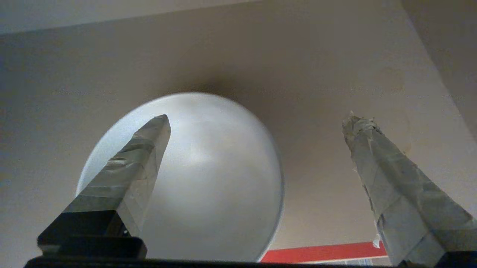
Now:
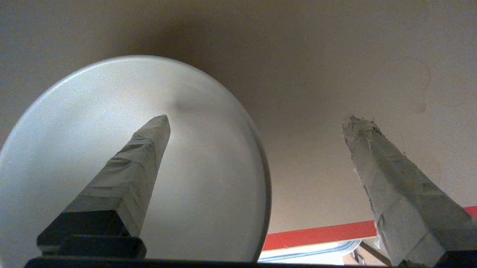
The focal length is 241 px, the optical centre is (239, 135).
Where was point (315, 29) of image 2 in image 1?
[317, 87]
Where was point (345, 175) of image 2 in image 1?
[347, 199]
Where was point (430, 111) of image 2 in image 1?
[414, 149]
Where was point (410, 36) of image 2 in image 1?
[392, 93]
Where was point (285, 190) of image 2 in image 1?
[296, 210]
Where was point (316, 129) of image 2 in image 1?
[321, 161]
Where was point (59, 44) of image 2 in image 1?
[123, 91]
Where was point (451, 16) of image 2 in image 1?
[421, 80]
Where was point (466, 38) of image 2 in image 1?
[435, 96]
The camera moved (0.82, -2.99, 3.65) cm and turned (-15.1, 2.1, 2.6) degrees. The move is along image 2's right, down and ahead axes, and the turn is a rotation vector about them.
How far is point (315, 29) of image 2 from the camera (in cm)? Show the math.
In image 1: (317, 87)
Lens distortion: small
Without the rotation = (317, 87) rotated by (15.1, -2.1, -2.6) degrees = (310, 13)
Shift in y = 13 - 29 = -16 px
Pixels from centre = 13 - 135 = -122 px
Depth = (focal length * move down - pixels from centre * move ahead) / shift = (241 * (-2.99) - (-122) * 3.65) / (-16) = (-720.59 - (-445.3)) / (-16) = -275.29 / (-16) = 17.2 cm
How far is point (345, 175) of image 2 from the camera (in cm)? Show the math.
In image 1: (347, 199)
Lens distortion: small
Without the rotation = (347, 199) rotated by (15.1, -2.1, -2.6) degrees = (335, 129)
Shift in y = 129 - 175 = -46 px
Pixels from centre = 129 - 135 = -6 px
Depth = (focal length * move down - pixels from centre * move ahead) / shift = (241 * (-2.99) - (-6) * 3.65) / (-46) = (-720.59 - (-21.9)) / (-46) = -698.69 / (-46) = 15.2 cm
